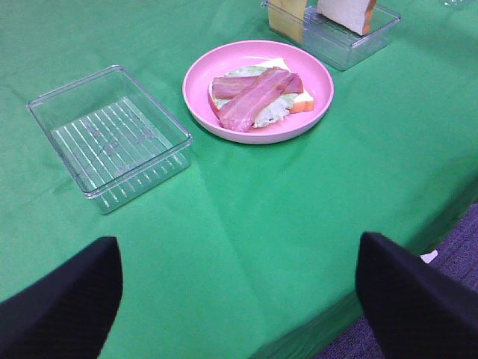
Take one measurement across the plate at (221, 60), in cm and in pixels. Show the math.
Physical span ≈ 20.7 cm
Edge pixels: (183, 91), (333, 91)
Span in the image = 333 - 183 = 150 px
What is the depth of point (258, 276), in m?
0.37
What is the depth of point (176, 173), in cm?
45.5
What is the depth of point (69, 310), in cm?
8.7
